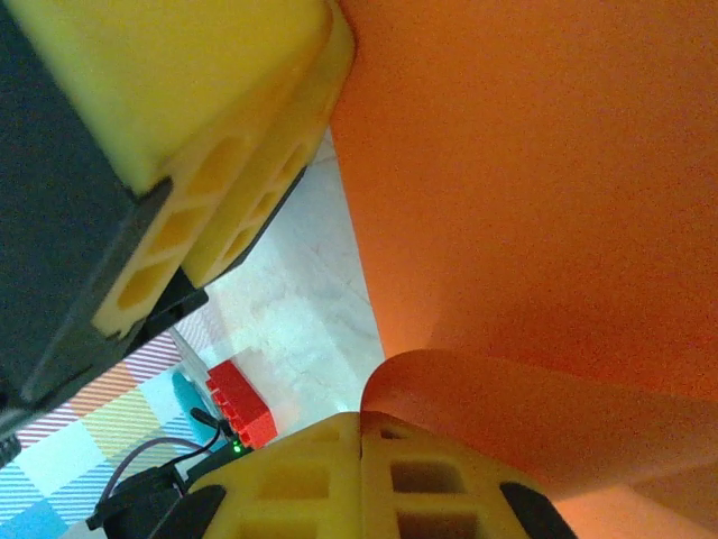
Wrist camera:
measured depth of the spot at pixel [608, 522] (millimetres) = 82
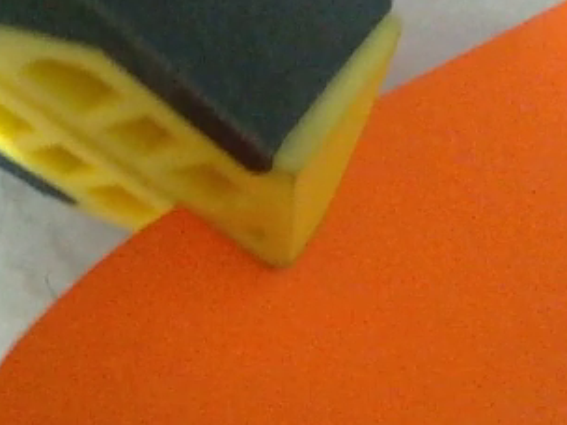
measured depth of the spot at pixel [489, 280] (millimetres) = 146
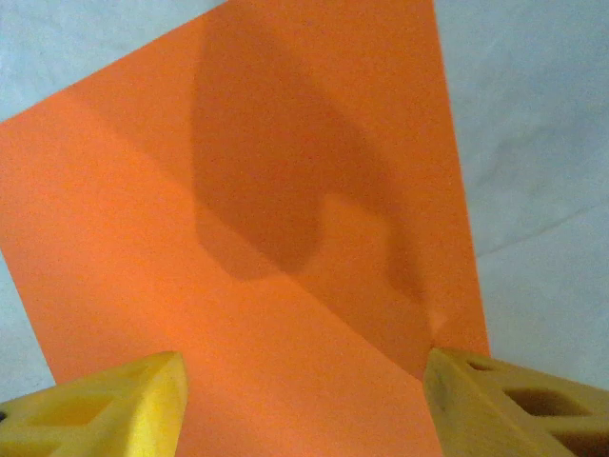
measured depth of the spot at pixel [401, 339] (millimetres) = 93
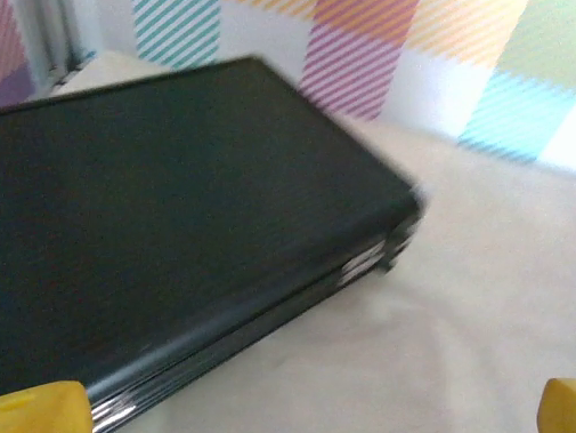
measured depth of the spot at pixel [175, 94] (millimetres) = 327
